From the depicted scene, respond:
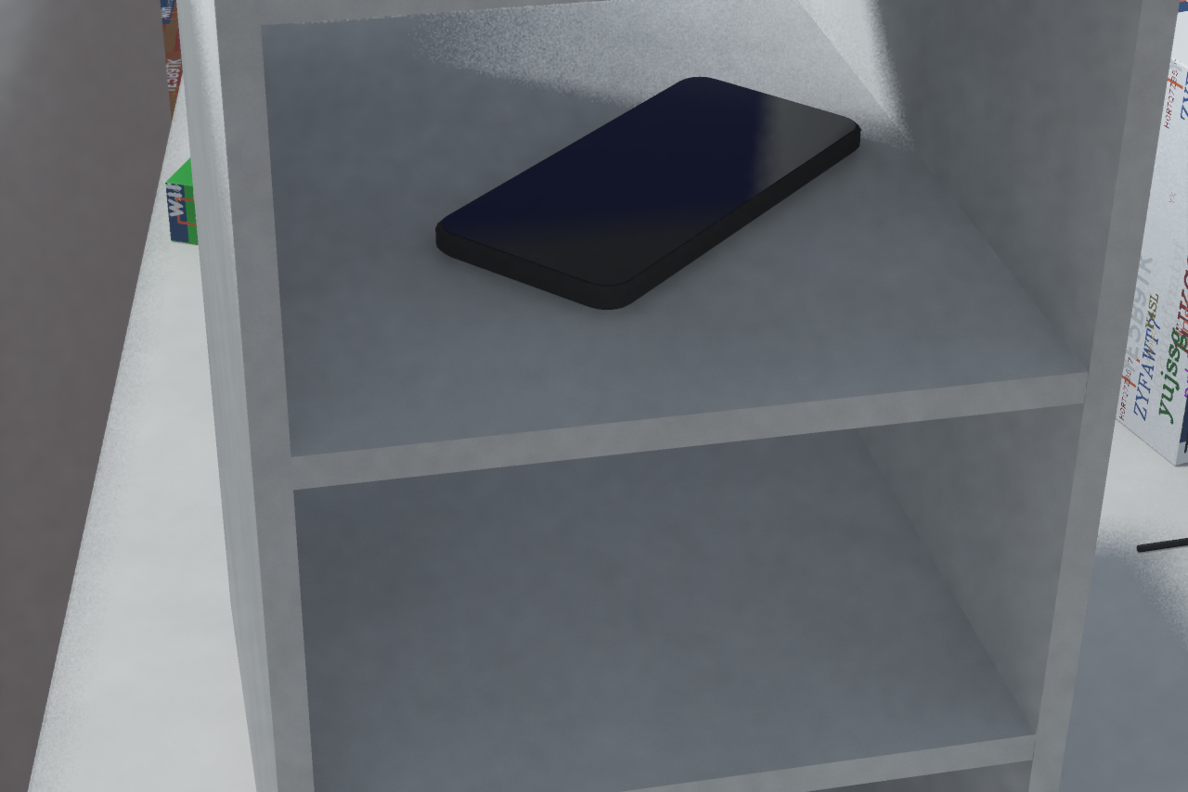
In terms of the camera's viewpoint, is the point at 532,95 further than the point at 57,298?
No

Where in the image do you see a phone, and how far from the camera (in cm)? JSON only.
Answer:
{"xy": [647, 191], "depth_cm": 73.3}

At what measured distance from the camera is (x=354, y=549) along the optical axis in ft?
2.65

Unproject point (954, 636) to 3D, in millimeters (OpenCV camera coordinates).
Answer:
(121, 81, 769)

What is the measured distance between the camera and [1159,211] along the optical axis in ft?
3.58

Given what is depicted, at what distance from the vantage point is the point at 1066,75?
2.129 ft

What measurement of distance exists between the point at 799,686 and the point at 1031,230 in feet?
0.55

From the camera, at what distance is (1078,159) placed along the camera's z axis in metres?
0.65

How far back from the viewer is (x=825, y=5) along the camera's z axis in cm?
86.3

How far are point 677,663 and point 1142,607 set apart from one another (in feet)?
1.14

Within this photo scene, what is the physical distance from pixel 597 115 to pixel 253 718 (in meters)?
0.26

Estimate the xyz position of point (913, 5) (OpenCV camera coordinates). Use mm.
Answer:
(107, -131, 767)

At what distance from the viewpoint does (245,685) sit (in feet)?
2.99

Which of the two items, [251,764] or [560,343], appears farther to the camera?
[251,764]

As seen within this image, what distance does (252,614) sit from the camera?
0.73 m

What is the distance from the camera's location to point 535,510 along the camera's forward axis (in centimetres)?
83.0

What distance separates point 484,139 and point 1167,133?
0.42 metres

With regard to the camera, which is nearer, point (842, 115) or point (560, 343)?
point (560, 343)
